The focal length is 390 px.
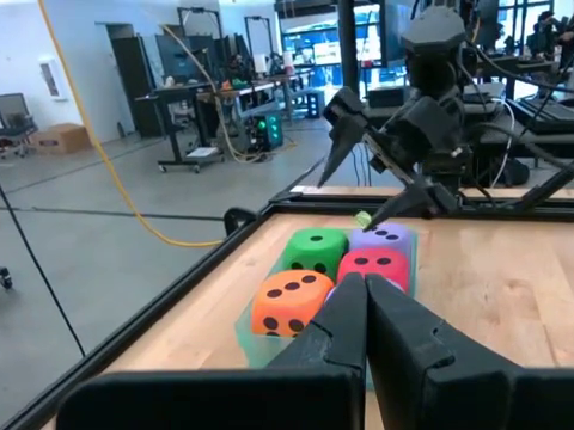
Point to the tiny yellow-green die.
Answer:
(362, 220)

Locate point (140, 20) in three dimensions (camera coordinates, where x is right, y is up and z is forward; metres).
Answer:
(-2.138, 2.867, 5.960)

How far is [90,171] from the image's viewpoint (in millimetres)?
5379

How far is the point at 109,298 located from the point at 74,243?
3.579ft

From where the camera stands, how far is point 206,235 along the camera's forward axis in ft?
9.83

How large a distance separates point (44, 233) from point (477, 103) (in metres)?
3.56

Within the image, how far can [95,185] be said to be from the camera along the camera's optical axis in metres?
4.74

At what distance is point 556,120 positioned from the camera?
0.93m

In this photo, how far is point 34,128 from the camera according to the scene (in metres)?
6.21

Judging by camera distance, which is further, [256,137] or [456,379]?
[256,137]

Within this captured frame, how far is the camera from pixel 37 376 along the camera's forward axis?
5.915 ft

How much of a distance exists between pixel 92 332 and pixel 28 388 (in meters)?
0.36

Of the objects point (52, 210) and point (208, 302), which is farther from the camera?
point (52, 210)

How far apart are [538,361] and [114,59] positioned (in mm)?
6827

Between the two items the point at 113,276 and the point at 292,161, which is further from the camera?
the point at 292,161

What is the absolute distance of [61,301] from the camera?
2383 mm

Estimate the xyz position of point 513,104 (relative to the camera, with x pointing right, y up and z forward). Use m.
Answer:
(0.679, 0.332, 1.095)

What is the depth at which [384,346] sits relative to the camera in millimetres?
80
